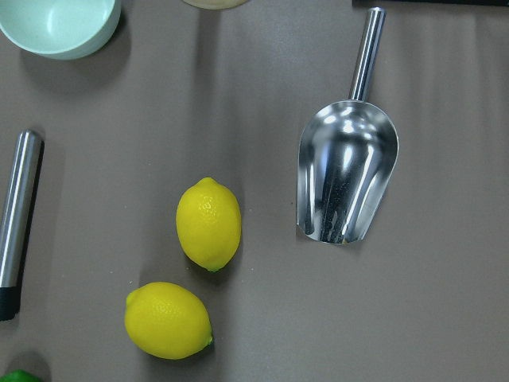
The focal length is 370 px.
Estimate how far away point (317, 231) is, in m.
0.39
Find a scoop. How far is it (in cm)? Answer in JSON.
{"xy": [346, 179], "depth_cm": 37.3}
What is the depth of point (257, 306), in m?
0.39
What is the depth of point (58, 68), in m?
0.43
